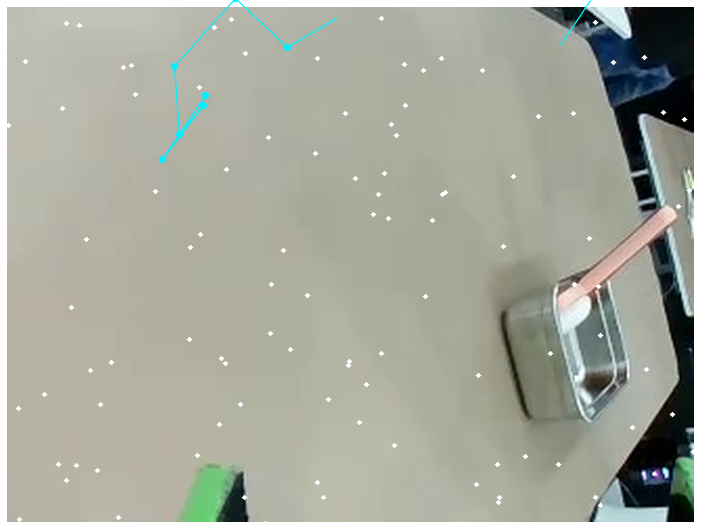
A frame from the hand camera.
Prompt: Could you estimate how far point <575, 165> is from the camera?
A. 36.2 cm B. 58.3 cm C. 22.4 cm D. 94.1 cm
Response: D

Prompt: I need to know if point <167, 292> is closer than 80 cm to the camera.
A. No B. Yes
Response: B

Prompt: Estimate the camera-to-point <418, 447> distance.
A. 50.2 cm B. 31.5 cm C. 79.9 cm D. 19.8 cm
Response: A

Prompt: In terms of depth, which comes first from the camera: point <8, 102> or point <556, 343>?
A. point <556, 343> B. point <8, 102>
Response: B

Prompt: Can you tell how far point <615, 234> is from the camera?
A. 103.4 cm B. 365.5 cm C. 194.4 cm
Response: A

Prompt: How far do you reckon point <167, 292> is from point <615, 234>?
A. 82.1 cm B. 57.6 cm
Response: A

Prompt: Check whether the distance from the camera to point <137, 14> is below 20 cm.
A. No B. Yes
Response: A

